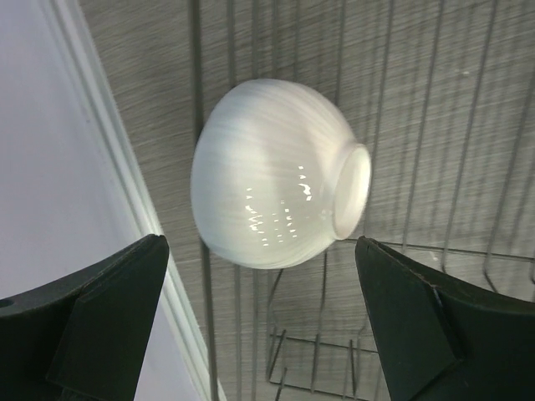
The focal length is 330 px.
Which side edge of the image, right or left, would the dish rack near [430, 79] reach if pushed sideways along the longest route out? left
Suppose someone pokes the dish rack near [430, 79] so it slides left in the picture; does it go away from the centre or toward the centre of the frame? toward the centre
